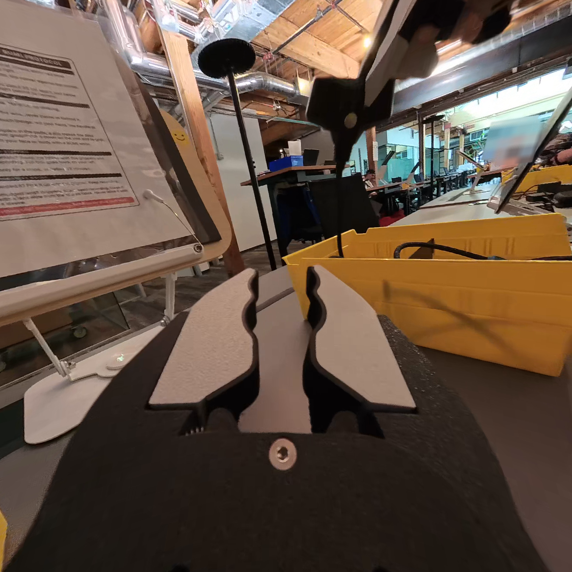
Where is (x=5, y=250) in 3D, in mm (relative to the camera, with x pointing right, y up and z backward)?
(-244, 31, -208)

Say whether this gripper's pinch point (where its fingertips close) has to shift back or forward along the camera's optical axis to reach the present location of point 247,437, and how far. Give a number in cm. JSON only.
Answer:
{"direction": "back", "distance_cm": 9.2}

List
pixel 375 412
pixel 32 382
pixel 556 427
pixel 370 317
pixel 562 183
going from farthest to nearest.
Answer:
pixel 562 183
pixel 32 382
pixel 556 427
pixel 370 317
pixel 375 412

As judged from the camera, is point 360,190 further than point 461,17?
Yes

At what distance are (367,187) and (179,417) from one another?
15.567 ft

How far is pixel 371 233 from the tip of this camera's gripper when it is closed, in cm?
36.2

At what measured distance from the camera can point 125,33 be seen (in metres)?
2.302

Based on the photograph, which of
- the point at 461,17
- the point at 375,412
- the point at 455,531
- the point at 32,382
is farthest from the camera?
the point at 32,382

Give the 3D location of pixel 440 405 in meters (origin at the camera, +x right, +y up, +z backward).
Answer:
(0.040, -0.031, -0.063)

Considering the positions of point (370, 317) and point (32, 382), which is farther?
point (32, 382)

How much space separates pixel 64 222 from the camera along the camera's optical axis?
9.43 inches

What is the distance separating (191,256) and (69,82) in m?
0.232

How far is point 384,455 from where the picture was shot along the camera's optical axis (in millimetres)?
49

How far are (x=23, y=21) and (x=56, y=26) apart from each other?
0.028 metres

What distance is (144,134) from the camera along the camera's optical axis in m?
0.313

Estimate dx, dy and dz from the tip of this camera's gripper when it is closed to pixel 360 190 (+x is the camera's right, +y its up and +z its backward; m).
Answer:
(0.488, 0.612, -1.421)

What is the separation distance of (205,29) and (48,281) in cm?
326.3

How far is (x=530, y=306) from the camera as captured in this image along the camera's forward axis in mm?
184

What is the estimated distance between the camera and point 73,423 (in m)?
0.242

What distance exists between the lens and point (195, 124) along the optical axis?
2.652m

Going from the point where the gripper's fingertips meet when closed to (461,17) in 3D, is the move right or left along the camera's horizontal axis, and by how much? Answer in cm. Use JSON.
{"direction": "right", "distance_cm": 16.1}

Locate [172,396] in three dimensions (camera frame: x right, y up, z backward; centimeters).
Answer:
(-3.0, -2.9, -6.4)

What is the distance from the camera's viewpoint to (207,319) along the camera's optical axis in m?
0.090

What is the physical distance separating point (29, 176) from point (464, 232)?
0.532 meters

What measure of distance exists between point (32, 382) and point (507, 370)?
577 millimetres

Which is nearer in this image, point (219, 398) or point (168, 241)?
point (219, 398)

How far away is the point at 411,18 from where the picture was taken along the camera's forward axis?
20.5 centimetres
